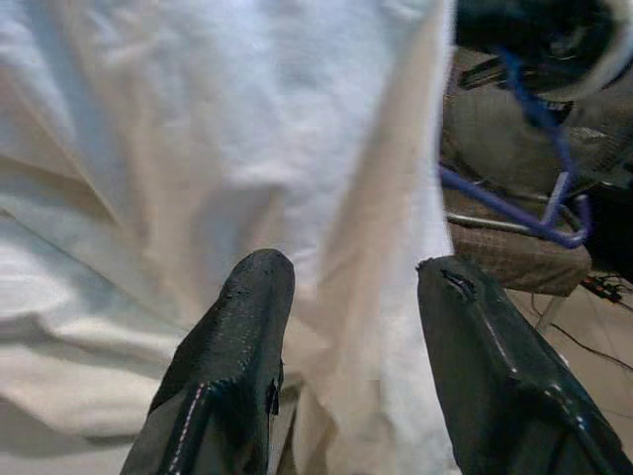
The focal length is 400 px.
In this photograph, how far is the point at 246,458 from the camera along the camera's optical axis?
0.208 ft

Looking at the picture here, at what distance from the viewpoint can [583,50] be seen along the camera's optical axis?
205 millimetres

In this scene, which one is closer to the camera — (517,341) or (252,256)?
(517,341)

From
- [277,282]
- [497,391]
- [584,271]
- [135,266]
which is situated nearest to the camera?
[497,391]

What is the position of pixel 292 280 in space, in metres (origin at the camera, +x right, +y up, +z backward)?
(-0.006, -0.010, -0.097)

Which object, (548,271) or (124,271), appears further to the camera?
(548,271)

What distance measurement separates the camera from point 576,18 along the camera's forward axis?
19.8cm

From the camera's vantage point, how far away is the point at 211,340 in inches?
2.61

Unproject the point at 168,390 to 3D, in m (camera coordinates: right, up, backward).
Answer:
(-0.023, -0.023, -0.062)

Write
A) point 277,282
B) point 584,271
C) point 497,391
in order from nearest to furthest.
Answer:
point 497,391 < point 277,282 < point 584,271

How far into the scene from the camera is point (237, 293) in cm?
7.8

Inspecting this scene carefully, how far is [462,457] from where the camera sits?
0.072 meters

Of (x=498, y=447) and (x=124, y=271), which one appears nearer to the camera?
(x=498, y=447)

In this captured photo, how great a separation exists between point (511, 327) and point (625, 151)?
1.111m

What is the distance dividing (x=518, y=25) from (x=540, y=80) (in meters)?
0.038

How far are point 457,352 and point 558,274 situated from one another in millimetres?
1041

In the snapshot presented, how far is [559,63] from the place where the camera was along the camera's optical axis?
20.8cm

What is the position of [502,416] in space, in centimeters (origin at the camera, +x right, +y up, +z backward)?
(2.9, -2.7, -6.2)

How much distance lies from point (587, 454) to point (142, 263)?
184 millimetres

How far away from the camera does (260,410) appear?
0.209 feet

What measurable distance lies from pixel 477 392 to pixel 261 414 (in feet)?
0.118

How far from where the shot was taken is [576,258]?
3.064 ft

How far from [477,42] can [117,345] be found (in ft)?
0.807
